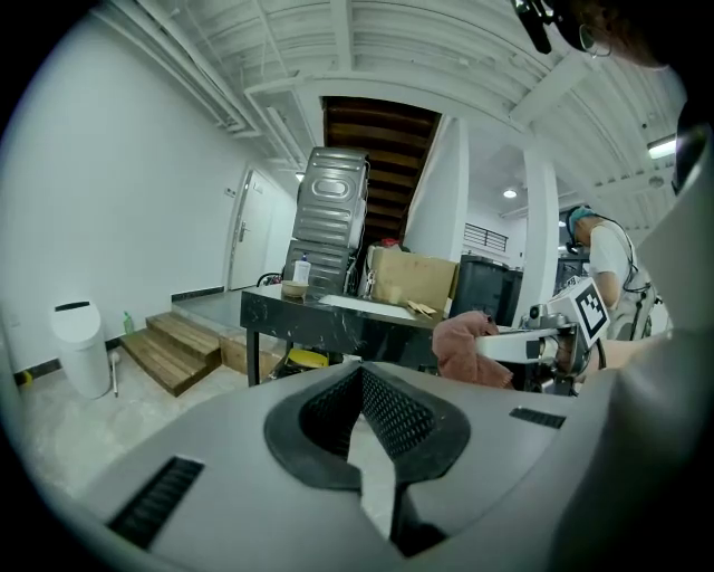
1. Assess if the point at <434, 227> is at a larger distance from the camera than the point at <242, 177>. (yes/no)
no
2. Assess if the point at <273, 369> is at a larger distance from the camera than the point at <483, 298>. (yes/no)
no
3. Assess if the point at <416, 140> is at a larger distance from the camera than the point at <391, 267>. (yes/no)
yes
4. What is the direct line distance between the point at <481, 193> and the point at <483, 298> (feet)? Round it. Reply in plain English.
Approximately 10 ft.
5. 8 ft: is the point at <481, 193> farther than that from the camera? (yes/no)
yes
